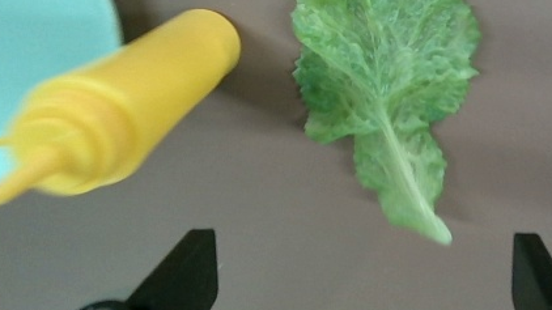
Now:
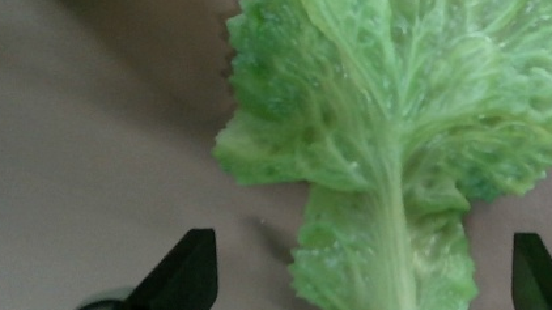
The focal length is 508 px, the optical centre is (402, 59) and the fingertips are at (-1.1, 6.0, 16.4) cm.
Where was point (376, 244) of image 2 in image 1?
[389, 154]
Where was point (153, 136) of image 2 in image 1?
[275, 134]
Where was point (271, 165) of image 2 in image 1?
[332, 132]
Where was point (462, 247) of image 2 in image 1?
[433, 144]
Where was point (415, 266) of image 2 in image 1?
[409, 159]
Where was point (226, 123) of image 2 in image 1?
[307, 119]
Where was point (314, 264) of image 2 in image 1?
[365, 170]
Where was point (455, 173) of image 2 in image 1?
[419, 111]
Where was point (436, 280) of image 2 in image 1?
[422, 163]
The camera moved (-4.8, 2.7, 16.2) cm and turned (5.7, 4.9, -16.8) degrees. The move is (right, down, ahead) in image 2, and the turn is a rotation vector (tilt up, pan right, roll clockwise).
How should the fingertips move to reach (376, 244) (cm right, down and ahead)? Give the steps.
Match in image 1: (389, 154)
Lens distortion: small
With the camera's turn undone = (389, 154) rotated by (-5.7, -4.9, 16.8) degrees = (310, 193)
Disparity in x = 310 - 376 = -66 px
Pixels from centre = 310 - 402 = -92 px
Depth = (focal length * move right - pixels from centre * move ahead) / disparity = (508 * (-4.8) - (-92) * 16.2) / (-66) = (-2438.4 - (-1490.4)) / (-66) = -948 / (-66) = 14.4 cm
Right of the camera = (x - centre x) * depth / focal length = (376 - 402) * 14.4 / 508 = -0.7 cm
Down from the camera = (y - centre y) * depth / focal length = (244 - 59) * 14.4 / 508 = 5.2 cm
From the fingertips = (right, down, depth) - fingertips = (-0.7, 5.2, 14.4) - (-1.1, 6.0, 16.4) = (0.4, -0.8, -2.0) cm
If I closed now, would that point be between the fingertips? yes
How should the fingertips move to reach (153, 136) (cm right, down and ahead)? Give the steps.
Match in image 1: (275, 134)
Lens distortion: small
With the camera's turn undone = (275, 134) rotated by (-5.7, -4.9, 16.8) degrees = (201, 140)
Disparity in x = 201 - 153 = 48 px
Pixels from centre = 201 - 402 = -201 px
Depth = (focal length * move right - pixels from centre * move ahead) / disparity = (508 * (-4.8) - (-201) * 16.2) / 48 = (-2438.4 - (-3256.2)) / 48 = 817.8 / 48 = 17.0 cm
Right of the camera = (x - centre x) * depth / focal length = (153 - 402) * 17.0 / 508 = -8.3 cm
Down from the camera = (y - centre y) * depth / focal length = (136 - 59) * 17.0 / 508 = 2.6 cm
From the fingertips = (right, down, depth) - fingertips = (-8.3, 2.6, 17.0) - (-1.1, 6.0, 16.4) = (-7.2, -3.4, 0.6) cm
If I closed now, would that point be between the fingertips? no
